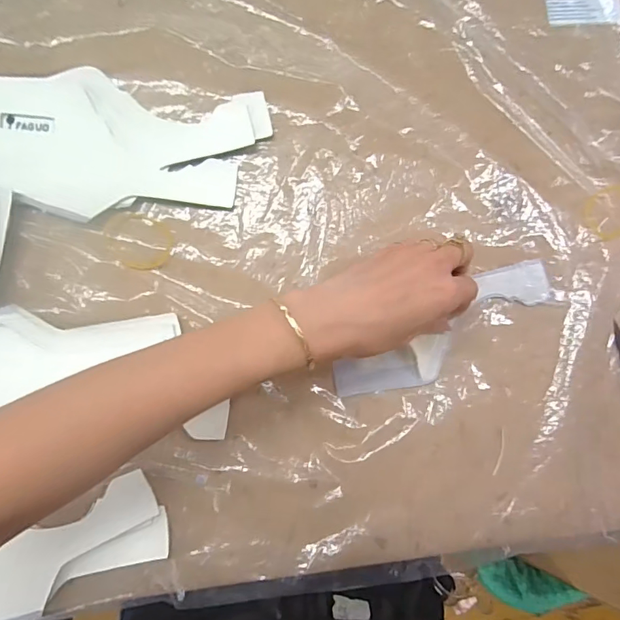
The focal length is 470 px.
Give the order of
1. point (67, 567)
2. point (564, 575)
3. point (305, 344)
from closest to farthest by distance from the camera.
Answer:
1. point (305, 344)
2. point (67, 567)
3. point (564, 575)

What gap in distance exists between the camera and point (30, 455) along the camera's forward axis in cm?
23.7

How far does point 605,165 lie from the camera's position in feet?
1.217

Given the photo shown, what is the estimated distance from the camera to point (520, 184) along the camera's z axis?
1.230 feet

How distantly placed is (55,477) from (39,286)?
0.164 metres

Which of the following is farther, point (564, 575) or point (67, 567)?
point (564, 575)

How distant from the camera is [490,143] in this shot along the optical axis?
1.246 feet

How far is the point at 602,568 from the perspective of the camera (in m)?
0.708

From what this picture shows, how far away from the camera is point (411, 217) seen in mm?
367

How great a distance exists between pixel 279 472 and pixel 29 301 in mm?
217

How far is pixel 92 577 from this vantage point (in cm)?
34.2

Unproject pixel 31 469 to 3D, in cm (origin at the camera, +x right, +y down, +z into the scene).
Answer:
(-13.3, 7.7, 23.4)

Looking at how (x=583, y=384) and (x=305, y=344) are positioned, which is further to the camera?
(x=583, y=384)

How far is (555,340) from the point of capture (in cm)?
36.5

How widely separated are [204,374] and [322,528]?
0.554 feet

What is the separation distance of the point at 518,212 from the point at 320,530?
29.8 centimetres

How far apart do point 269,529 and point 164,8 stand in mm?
397

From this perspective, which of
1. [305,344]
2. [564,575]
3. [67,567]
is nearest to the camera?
[305,344]

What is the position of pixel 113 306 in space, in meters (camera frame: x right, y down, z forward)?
(-0.138, -0.002, 0.344)

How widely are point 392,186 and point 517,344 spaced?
16.3cm

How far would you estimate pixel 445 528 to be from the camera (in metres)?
0.352

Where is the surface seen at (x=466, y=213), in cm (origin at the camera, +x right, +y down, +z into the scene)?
(12.7, -7.8, 37.0)

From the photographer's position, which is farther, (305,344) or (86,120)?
(86,120)
